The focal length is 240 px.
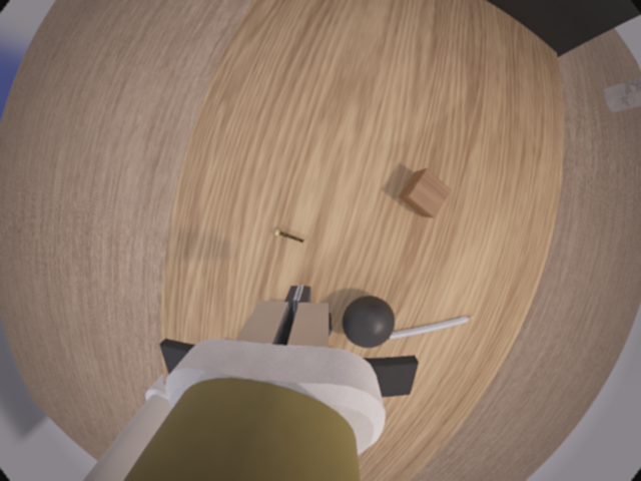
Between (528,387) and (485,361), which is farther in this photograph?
(528,387)

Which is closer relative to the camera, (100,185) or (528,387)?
(100,185)

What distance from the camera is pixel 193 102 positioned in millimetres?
901

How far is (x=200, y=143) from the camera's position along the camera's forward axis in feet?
0.81

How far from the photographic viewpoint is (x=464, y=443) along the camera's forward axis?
1201 mm

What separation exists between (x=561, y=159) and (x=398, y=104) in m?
0.30

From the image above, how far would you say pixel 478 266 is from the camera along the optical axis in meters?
0.27

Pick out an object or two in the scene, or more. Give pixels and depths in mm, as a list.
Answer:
- cube (425, 193): 219 mm
- ball (368, 322): 218 mm
- bolt (287, 235): 255 mm
- pencil (430, 328): 268 mm

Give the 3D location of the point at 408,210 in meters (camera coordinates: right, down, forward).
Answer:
(0.097, -0.033, 0.257)

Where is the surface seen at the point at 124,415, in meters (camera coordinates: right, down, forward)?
(-1.661, 1.483, 1.205)

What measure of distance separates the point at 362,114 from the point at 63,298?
7.248 feet

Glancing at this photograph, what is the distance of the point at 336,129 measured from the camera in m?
0.24

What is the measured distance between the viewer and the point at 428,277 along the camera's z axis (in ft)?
0.88

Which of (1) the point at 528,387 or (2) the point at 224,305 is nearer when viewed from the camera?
(2) the point at 224,305

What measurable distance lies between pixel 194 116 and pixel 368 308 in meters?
1.12

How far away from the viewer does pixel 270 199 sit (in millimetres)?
256

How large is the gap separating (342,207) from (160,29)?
1.63 m

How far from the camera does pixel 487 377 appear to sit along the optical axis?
29.2cm
